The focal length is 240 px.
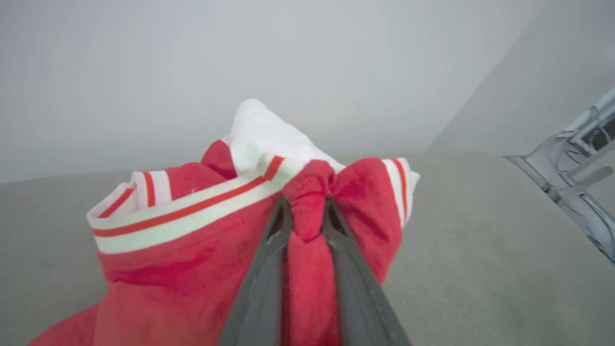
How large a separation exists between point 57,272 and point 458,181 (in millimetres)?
598

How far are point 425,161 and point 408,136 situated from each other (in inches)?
4.88

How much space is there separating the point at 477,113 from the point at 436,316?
52.9 centimetres

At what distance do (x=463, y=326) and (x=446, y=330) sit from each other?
0.027 m

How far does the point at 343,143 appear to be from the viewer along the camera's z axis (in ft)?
1.812

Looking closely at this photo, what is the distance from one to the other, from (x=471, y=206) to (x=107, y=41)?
0.606m

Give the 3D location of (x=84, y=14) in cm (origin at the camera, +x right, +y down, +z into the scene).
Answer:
(-26.4, -18.1, 27.0)

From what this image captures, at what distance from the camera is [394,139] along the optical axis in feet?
1.923

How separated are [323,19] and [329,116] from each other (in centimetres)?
18.1

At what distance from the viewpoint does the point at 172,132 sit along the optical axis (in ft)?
1.400

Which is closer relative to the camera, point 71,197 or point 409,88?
point 71,197

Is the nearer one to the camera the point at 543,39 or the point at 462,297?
the point at 462,297

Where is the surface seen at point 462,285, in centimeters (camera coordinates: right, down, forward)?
(20.6, 15.7, 30.4)

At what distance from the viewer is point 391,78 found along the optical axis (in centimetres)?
44.9

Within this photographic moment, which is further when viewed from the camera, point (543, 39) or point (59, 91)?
point (543, 39)

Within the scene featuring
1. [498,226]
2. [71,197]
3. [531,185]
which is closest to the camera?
[71,197]

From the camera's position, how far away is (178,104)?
39.0cm

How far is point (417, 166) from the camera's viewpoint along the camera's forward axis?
0.466 m

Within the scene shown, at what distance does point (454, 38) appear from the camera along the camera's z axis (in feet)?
1.366

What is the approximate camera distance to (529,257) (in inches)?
14.29

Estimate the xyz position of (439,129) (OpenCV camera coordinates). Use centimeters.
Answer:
(34.1, -9.1, 60.4)

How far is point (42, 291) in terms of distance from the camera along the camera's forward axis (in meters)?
0.215

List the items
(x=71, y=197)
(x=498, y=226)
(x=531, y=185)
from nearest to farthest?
(x=71, y=197) < (x=498, y=226) < (x=531, y=185)
